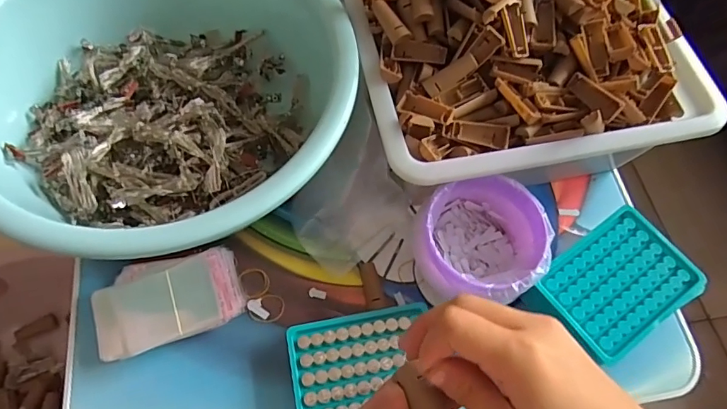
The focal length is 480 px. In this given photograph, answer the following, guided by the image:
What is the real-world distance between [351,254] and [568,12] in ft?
0.99

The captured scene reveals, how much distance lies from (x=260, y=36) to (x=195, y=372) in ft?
1.21

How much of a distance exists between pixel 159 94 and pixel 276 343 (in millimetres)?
298

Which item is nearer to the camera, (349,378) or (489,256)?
(349,378)

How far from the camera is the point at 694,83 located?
45.8 centimetres

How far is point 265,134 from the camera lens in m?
0.51

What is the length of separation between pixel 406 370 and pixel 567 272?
24.1 cm

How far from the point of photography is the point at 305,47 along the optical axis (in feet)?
1.74

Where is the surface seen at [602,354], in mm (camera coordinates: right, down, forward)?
(200, 125, 403)

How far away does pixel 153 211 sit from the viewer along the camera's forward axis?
1.492 ft

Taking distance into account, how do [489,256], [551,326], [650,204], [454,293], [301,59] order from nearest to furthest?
1. [551,326]
2. [454,293]
3. [489,256]
4. [301,59]
5. [650,204]

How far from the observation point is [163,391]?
1.416ft

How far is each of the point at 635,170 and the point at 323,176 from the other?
3.117 feet

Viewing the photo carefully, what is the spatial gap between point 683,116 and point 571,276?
19.8 centimetres

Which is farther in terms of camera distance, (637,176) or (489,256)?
(637,176)

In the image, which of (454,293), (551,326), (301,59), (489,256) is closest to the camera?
(551,326)

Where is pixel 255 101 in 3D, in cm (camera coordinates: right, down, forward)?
(-12.2, -11.5, 54.1)

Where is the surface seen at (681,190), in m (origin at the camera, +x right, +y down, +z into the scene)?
(0.726, -0.032, 1.101)

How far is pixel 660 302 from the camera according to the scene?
1.384ft

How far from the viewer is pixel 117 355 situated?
42.2 cm

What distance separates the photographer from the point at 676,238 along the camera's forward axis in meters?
1.11

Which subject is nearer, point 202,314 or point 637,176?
point 202,314

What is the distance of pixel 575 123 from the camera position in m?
0.42
